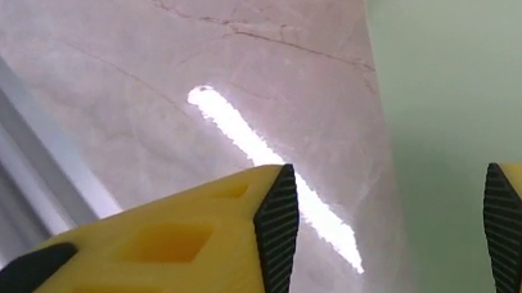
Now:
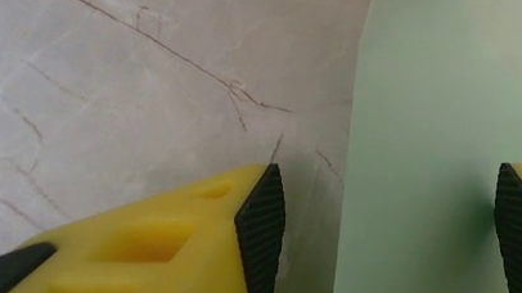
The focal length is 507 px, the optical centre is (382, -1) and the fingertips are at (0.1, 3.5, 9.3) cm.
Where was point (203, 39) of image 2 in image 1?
[326, 34]
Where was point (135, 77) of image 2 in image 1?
[292, 75]
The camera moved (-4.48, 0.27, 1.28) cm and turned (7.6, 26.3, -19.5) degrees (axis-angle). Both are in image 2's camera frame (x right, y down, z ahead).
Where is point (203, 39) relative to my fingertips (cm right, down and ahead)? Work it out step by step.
In image 1: (326, 34)
Lens distortion: small
Without the rotation = (326, 34) rotated by (-7.6, -26.3, 19.5) degrees = (35, 45)
Parallax in x = 35 - 203 = -168 px
Pixels from centre = 35 - 382 = -347 px
Depth = (focal length * move right - pixels from centre * move ahead) / parallax = (507 * (-4.48) - (-347) * 1.28) / (-168) = (-2271.36 - (-444.16)) / (-168) = -1827.2 / (-168) = 10.9 cm
Right of the camera = (x - centre x) * depth / focal length = (203 - 382) * 10.9 / 507 = -3.8 cm
Down from the camera = (y - centre y) * depth / focal length = (39 - (-1)) * 10.9 / 507 = 0.9 cm
From the fingertips = (right, down, depth) - fingertips = (-3.8, 0.9, 10.9) - (0.1, 3.5, 9.3) = (-3.9, -2.6, 1.6) cm
Would the fingertips close on that exact spot? no
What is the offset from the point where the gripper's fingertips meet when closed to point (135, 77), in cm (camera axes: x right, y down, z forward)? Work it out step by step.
In image 1: (292, 75)
Lens distortion: small
Without the rotation = (292, 75) rotated by (-7.6, -26.3, 19.5) degrees = (-36, 81)
Parallax in x = -36 - 135 = -171 px
Pixels from centre = -36 - 382 = -418 px
Depth = (focal length * move right - pixels from centre * move ahead) / parallax = (507 * (-4.48) - (-418) * 1.28) / (-171) = (-2271.36 - (-535.04)) / (-171) = -1736.32 / (-171) = 10.2 cm
Right of the camera = (x - centre x) * depth / focal length = (135 - 382) * 10.2 / 507 = -5.0 cm
Down from the camera = (y - centre y) * depth / focal length = (77 - (-1)) * 10.2 / 507 = 1.6 cm
From the fingertips = (right, down, depth) - fingertips = (-5.0, 1.6, 10.2) - (0.1, 3.5, 9.3) = (-5.1, -1.9, 0.9) cm
Would the fingertips close on that exact spot? no
